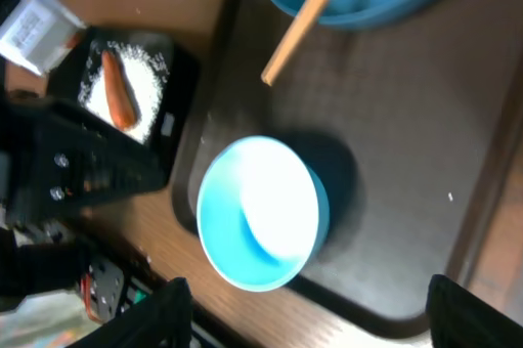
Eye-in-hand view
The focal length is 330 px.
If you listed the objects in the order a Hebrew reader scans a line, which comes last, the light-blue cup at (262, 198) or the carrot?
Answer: the carrot
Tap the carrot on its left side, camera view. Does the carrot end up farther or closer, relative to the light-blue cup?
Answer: closer
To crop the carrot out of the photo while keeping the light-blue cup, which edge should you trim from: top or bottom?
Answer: top
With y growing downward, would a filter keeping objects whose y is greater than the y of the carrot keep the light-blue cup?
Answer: yes
